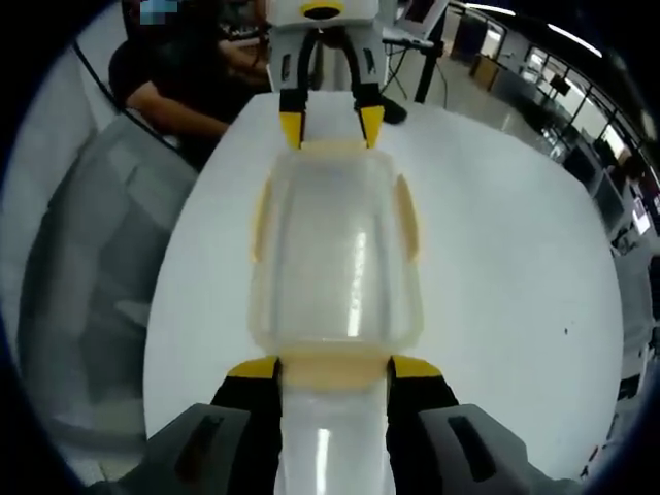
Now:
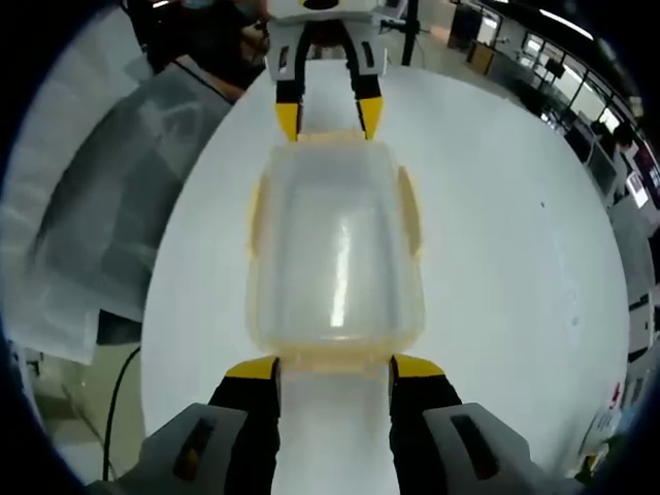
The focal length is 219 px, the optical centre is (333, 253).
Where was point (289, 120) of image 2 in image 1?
moved
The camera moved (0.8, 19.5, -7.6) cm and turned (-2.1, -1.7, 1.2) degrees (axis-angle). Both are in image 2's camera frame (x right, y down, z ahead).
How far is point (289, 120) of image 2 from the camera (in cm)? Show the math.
Same point in image 1: it moved, so can't triangulate
Depth by eye ~ 16.7 cm
